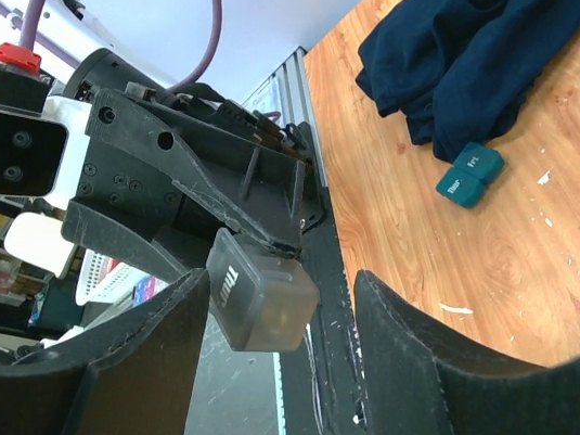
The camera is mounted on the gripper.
[request] Can you tell if the spot at pixel (435, 102) is more than 30 inches away from the camera?
[reply] No
[request] Q: distance between the spot at pixel (435, 102) and the spot at pixel (219, 163)? Roughly is fine.
[reply] 12 inches
[request] For the spot at pixel (375, 93) and the spot at pixel (231, 260), whose distance to the camera is larger?
[reply] The spot at pixel (375, 93)
